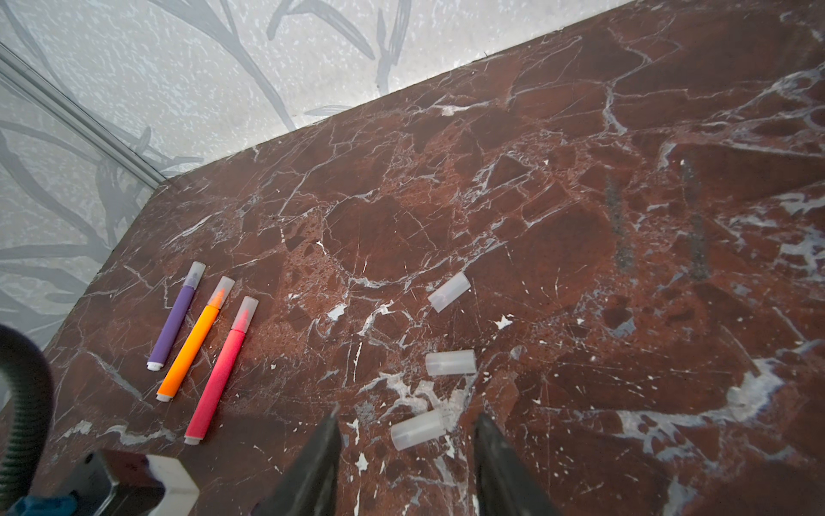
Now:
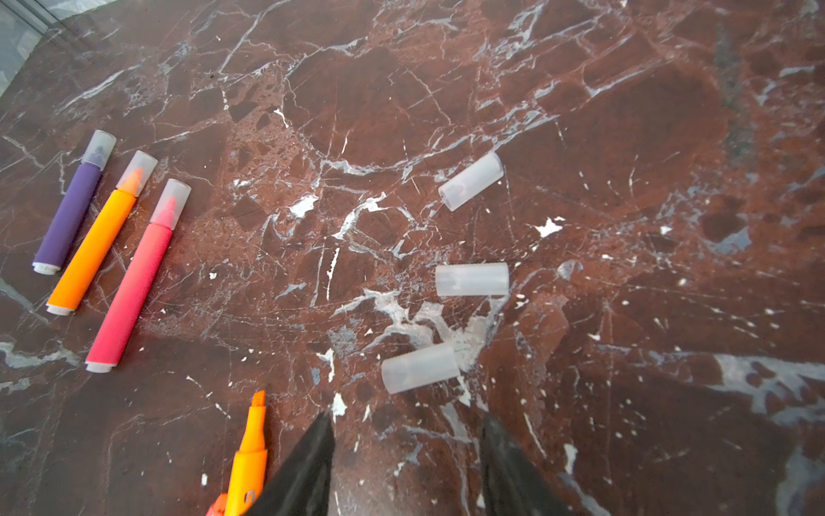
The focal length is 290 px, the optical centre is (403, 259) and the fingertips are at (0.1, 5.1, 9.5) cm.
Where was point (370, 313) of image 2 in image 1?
[383, 390]
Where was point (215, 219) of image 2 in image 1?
[275, 324]
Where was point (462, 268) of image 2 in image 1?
[444, 355]
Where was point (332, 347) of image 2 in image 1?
[358, 418]
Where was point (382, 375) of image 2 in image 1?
[391, 437]
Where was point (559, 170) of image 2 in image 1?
[509, 280]
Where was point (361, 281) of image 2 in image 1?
[377, 366]
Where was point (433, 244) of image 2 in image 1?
[426, 337]
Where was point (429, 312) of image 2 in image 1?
[424, 388]
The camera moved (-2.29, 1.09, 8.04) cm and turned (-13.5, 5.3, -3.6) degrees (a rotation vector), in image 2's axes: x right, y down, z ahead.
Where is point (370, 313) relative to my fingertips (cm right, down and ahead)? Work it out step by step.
Match in image 1: (383, 390)
Lens distortion: small, but non-square pixels can throw off triangulation
Depth by eye ≈ 16.5 cm
Right of the camera ≈ -1.9 cm
Down from the camera ≈ 2.8 cm
From the fingertips = (right, down, depth) − fingertips = (-1.9, 2.8, 16.5) − (0.1, 5.1, 9.5) = (-2.0, -2.3, 7.0) cm
Is that point where the fingertips would close? no
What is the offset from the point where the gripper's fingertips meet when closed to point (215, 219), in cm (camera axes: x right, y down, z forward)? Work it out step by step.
Match in image 1: (275, 324)
Lens distortion: small
Without the rotation = (275, 324) rotated by (13.5, -5.3, 3.6) degrees = (243, 247)
Parallax in x = 243 − 215 = 28 px
Pixels from centre = 243 − 403 = -160 px
Depth = (focal length × move right − pixels from centre × move ahead) / parallax = (290 × (-2.29) − (-160) × 8.04) / 28 = (-664.1 − (-1286.4)) / 28 = 622.3 / 28 = 22.2 cm
Right of the camera ≈ -14.4 cm
Down from the camera ≈ -2.9 cm
From the fingertips = (right, down, depth) − fingertips = (-14.4, -2.9, 22.2) − (0.1, 5.1, 9.5) = (-14.5, -8.0, 12.7) cm
Is that point where the fingertips would close? no
